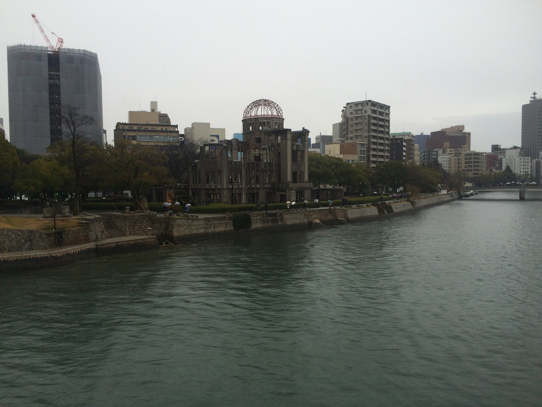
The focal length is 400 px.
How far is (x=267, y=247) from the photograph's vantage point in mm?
48406

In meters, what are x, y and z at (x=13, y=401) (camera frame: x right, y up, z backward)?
(-9.81, -7.54, -15.16)

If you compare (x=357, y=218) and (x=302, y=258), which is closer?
(x=302, y=258)

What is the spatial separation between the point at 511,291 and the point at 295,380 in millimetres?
20035

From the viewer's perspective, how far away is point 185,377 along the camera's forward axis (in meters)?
16.9

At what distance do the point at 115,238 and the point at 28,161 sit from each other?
137ft

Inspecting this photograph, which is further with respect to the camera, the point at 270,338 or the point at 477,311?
the point at 477,311

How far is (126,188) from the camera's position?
5853 cm

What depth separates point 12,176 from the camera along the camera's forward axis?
209ft

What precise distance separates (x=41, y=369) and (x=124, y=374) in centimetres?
378

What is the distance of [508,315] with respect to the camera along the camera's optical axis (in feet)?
77.2

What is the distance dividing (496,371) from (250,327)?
11.9 metres

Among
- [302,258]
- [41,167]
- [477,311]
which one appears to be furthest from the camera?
[41,167]

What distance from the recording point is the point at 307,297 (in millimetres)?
27359

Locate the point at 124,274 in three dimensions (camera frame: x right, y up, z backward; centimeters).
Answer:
(-1227, -595, -3338)

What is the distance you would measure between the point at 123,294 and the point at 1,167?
3204cm

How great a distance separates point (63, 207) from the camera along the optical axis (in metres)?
44.7

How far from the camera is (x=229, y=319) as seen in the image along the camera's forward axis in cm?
2328

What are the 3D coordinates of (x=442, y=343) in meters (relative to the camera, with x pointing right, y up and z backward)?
(8.50, -6.93, -19.72)

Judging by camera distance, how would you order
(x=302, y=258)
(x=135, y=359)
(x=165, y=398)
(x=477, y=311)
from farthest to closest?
1. (x=302, y=258)
2. (x=477, y=311)
3. (x=135, y=359)
4. (x=165, y=398)

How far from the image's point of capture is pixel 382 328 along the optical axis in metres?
21.5

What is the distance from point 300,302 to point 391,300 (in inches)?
239
